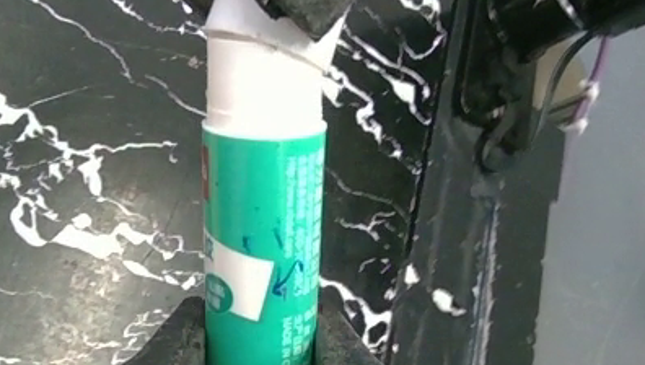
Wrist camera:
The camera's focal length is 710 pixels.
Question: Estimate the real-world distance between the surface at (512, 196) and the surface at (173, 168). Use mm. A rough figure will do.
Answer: 260 millimeters

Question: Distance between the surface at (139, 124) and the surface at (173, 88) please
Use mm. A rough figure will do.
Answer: 29 millimeters

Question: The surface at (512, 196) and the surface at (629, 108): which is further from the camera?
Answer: The surface at (629, 108)

